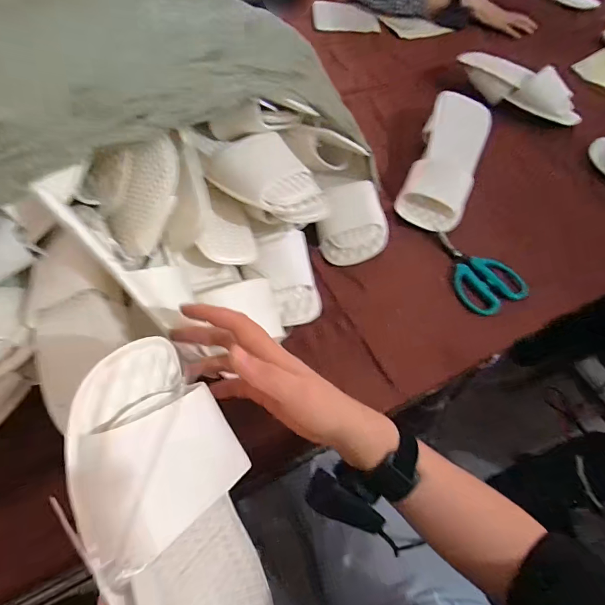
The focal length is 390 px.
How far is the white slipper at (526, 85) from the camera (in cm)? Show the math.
Edges: (456, 61), (573, 96)
True span across the view ≈ 23.9 cm
Span in the image = √((573 - 456)² + (96 - 61)²) = 122 px
Distance = focal length × true span / span in the image = 390 × 23.9 / 122 = 76.4 cm
